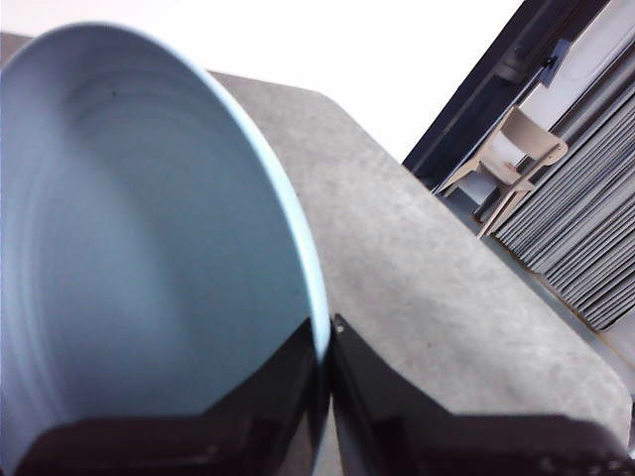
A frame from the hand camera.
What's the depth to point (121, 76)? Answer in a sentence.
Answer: I'd say 15.6 centimeters.
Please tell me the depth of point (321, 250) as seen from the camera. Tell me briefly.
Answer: Somewhere near 53.4 centimeters.
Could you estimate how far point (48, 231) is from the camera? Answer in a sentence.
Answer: It's roughly 19.2 centimeters from the lens.
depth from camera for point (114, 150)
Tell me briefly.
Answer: Maybe 17.4 centimeters.
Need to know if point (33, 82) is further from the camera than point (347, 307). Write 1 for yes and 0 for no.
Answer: 0
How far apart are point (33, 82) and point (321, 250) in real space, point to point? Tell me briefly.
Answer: Roughly 38.8 centimeters in a straight line.
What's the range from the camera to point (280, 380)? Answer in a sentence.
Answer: Its depth is about 9.1 centimeters.
